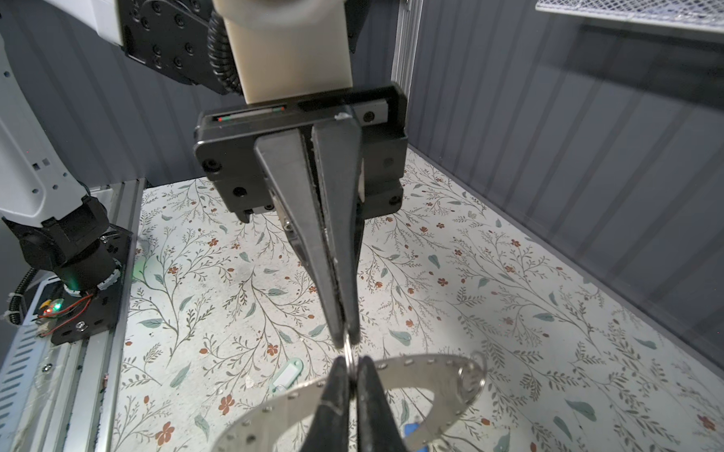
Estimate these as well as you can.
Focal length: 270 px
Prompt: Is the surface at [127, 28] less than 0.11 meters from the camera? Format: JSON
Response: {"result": false}

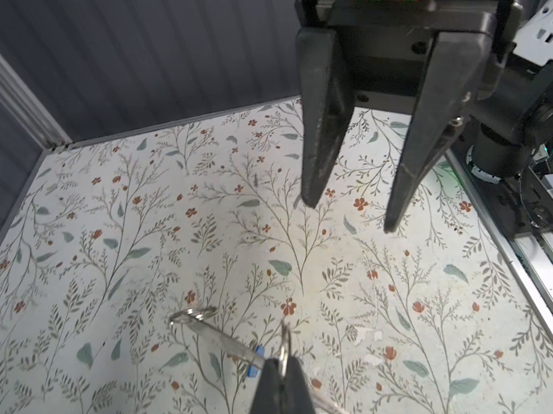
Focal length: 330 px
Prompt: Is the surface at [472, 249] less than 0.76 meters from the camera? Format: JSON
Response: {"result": true}

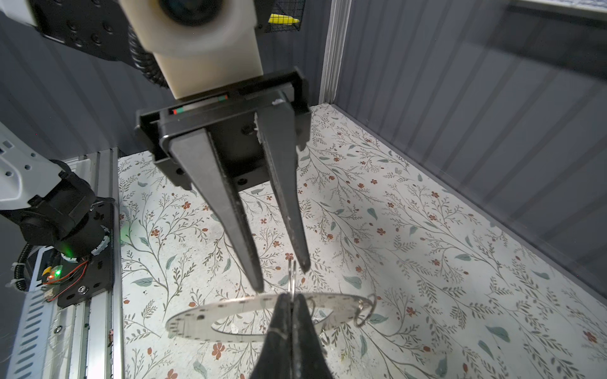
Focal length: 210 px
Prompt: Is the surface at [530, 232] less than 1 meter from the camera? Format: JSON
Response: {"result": true}

